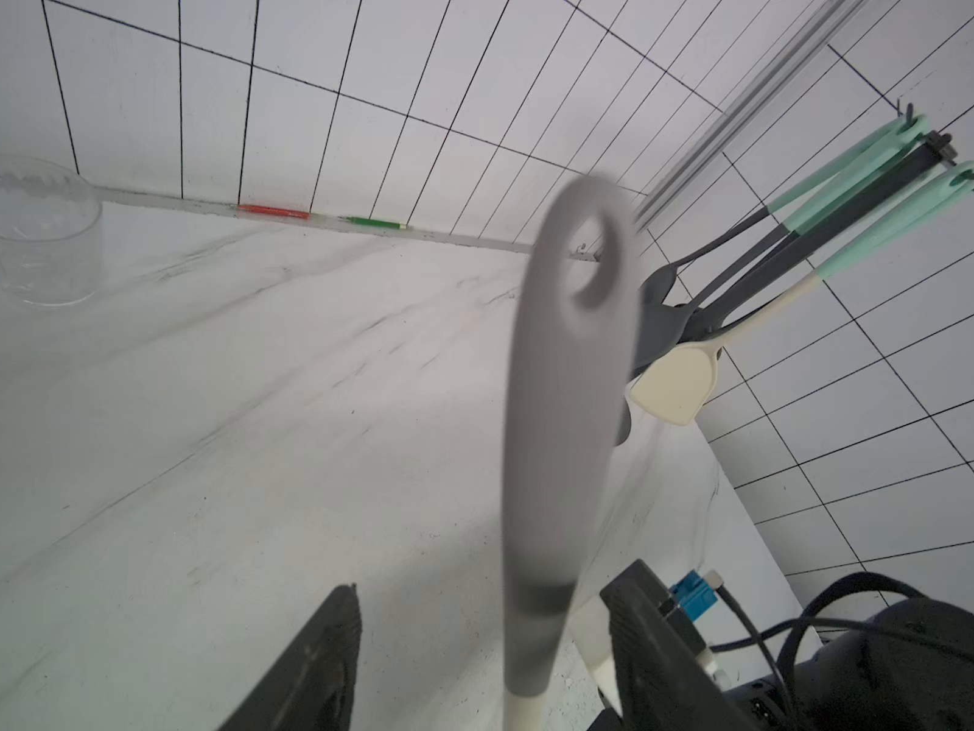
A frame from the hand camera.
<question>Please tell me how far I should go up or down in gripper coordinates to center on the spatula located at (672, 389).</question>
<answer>15.1 centimetres down</answer>
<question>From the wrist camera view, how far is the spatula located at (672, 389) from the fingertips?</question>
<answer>44.8 centimetres</answer>
